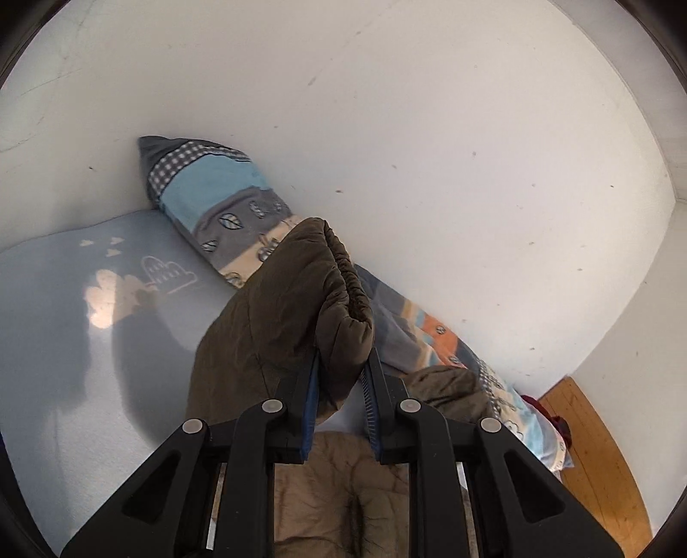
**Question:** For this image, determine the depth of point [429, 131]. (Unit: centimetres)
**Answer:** 79.5 centimetres

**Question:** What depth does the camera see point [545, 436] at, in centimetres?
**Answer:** 62.8 centimetres

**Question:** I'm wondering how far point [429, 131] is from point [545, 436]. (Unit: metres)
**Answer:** 1.192 metres

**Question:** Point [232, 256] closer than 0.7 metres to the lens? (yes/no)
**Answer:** yes

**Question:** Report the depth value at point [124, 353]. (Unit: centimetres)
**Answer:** 27.2 centimetres

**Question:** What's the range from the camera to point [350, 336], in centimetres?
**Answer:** 10.1 centimetres

